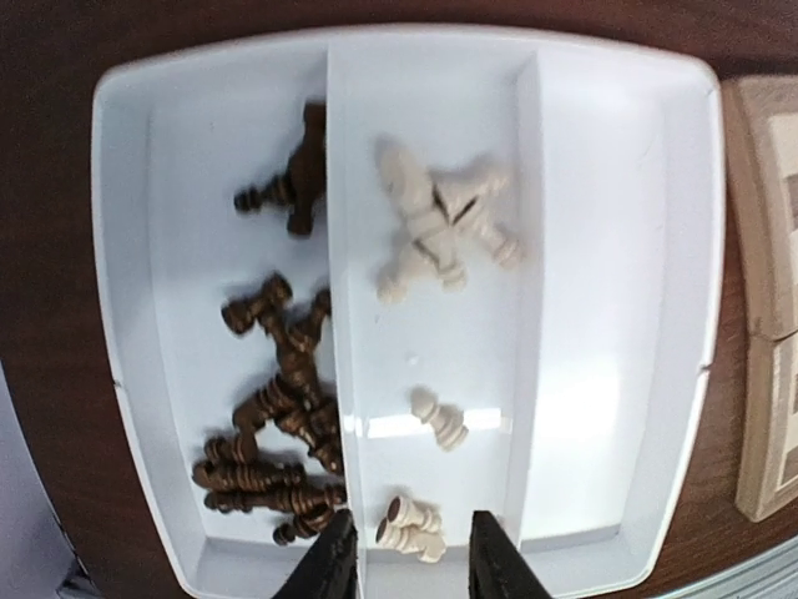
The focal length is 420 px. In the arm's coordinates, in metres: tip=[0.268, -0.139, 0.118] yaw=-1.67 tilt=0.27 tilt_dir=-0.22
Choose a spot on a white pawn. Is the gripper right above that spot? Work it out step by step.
White pawn: pixel (444, 418)
Going straight down, the gripper lands at: (407, 391)
Error right in the picture ≈ 0.018 m
Error up in the picture ≈ -0.014 m
Picture right, in the arm's axes = (cos(yaw), sin(yaw)) = (cos(-1.67), sin(-1.67)) = (-0.099, -0.995)
Picture up, in the arm's axes = (-sin(yaw), cos(yaw)) = (0.995, -0.099)
Move = error right × picture right + error up × picture up = 0.018 × (-0.099, -0.995) + (-0.014) × (0.995, -0.099) = (-0.016, -0.017) m
Target = tip + move = (0.268, -0.139) + (-0.016, -0.017) = (0.252, -0.156) m
Distance to move = √((-0.016)² + (-0.017)²) = 0.023 m
Lined up (within 0.02 m)? 0.023 ≥ 0.02, so no
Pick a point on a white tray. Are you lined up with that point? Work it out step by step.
White tray: pixel (571, 356)
Going straight down, the gripper lands at: (407, 391)
Error right in the picture ≈ 0.080 m
Error up in the picture ≈ 0.016 m
Picture right, in the arm's axes = (cos(yaw), sin(yaw)) = (cos(-1.67), sin(-1.67)) = (-0.099, -0.995)
Picture up, in the arm's axes = (-sin(yaw), cos(yaw)) = (0.995, -0.099)
Move = error right × picture right + error up × picture up = 0.080 × (-0.099, -0.995) + 0.016 × (0.995, -0.099) = (0.008, -0.081) m
Target = tip + move = (0.268, -0.139) + (0.008, -0.081) = (0.276, -0.220) m
Distance to move = √(0.008² + (-0.081)²) = 0.081 m
Lined up (within 0.02 m)? 0.081 ≥ 0.02, so no
